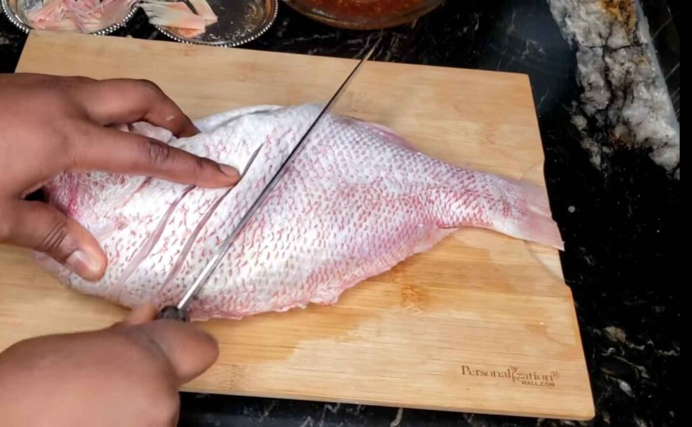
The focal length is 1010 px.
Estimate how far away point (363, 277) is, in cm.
60.6
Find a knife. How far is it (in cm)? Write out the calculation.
Location: (254, 207)
Endpoints: (171, 317), (376, 44)
Size in the image = sqrt((376 - 171)^2 + (317 - 44)^2) = 341 px
Real size: about 19.0 cm
Distance from the camera = focal length * real size / size in the image = 1010 * 19.0 / 341 = 56.3 cm
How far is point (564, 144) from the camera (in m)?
0.743
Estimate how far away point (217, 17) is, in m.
0.750
